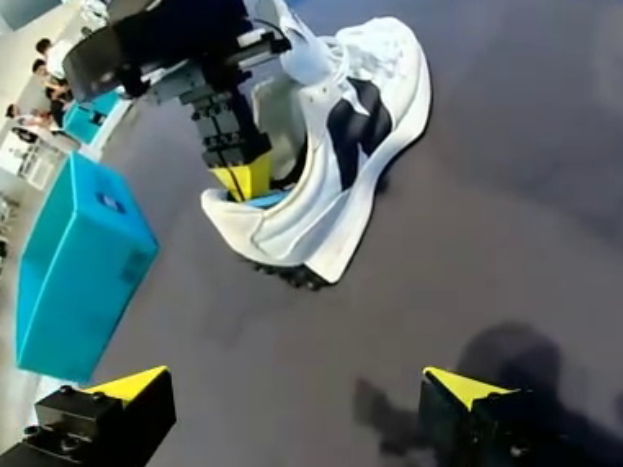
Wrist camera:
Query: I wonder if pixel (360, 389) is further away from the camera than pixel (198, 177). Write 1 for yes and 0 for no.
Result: 0
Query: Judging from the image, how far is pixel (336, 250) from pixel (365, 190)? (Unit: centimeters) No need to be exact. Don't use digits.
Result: six centimetres
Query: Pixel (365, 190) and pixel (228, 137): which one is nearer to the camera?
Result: pixel (228, 137)
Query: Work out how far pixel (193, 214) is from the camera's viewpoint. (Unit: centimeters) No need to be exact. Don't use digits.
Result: forty-five centimetres
